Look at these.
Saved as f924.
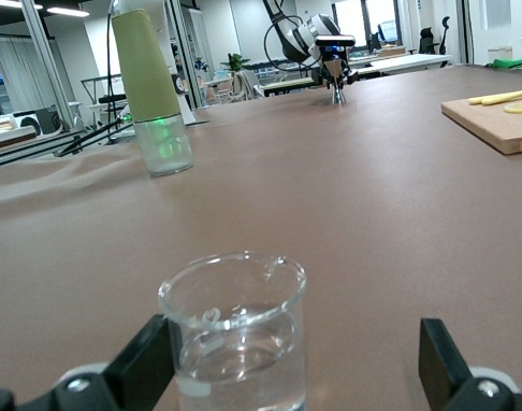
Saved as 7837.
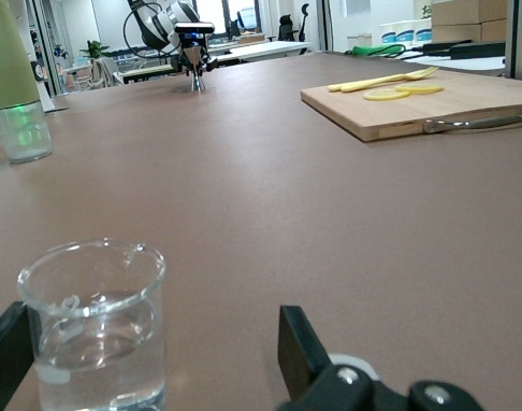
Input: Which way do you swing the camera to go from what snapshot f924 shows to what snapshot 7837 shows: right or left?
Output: right
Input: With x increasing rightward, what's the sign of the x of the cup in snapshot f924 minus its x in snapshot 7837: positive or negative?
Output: positive
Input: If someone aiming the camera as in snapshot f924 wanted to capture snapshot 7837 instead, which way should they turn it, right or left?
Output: right
